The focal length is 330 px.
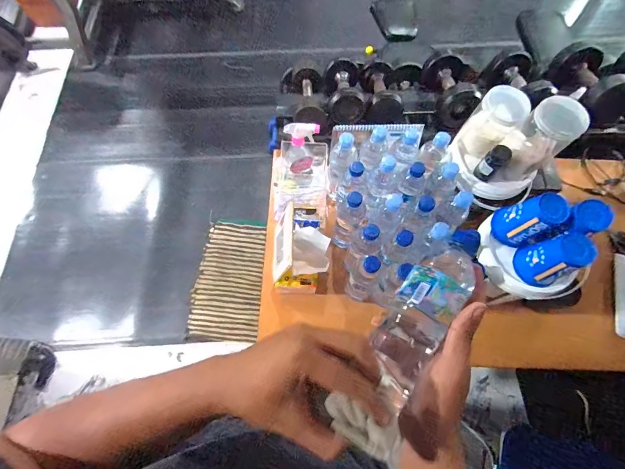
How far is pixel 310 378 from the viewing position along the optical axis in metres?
0.25

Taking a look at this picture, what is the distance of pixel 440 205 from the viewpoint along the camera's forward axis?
29.34 inches

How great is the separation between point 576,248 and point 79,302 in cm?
208.4

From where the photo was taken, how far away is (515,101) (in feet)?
2.24

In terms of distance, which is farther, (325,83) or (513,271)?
(325,83)

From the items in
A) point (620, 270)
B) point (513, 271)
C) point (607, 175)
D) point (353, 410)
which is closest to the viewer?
point (353, 410)

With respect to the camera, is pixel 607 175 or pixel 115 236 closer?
pixel 607 175

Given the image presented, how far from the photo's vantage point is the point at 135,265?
1821 mm

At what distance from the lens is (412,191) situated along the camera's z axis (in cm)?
77.3

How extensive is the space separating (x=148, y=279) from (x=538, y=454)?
1.72 metres

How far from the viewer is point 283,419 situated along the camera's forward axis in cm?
25.5

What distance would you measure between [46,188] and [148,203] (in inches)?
26.30

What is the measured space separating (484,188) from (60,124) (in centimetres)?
255.0

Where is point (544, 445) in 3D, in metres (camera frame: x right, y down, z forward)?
(0.732, 0.664, 1.029)

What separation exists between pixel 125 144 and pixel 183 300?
4.148 ft

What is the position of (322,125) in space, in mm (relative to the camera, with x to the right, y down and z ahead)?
(29, -314, 943)

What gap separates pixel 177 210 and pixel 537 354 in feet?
6.08

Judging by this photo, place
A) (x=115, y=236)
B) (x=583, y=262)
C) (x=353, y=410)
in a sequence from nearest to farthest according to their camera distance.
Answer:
(x=353, y=410) < (x=583, y=262) < (x=115, y=236)

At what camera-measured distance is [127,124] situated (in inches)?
89.42

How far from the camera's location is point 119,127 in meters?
2.24

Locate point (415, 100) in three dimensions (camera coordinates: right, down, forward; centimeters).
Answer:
(35.3, -46.1, 112.2)

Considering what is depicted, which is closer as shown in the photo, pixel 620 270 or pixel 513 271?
pixel 513 271

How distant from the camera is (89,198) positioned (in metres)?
2.16
